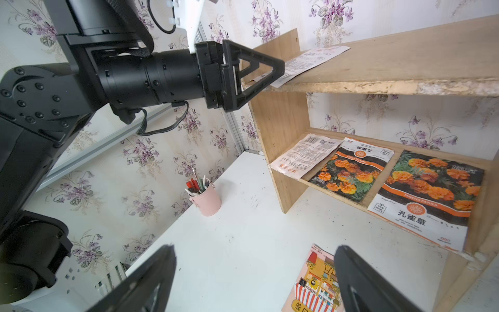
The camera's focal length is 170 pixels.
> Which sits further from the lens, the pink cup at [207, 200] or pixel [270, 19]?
the pink cup at [207, 200]
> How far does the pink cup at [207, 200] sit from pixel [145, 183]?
Straight line: 26.7 centimetres.
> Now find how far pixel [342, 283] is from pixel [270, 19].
Somewhere around 67.1 centimetres.
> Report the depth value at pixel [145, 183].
That's 70.7 centimetres.
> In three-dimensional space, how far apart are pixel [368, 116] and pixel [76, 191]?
I get 96.3 centimetres.
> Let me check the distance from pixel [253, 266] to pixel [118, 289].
Somewhere around 51.7 centimetres.
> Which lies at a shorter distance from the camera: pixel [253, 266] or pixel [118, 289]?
Pixel [118, 289], by the look of it.
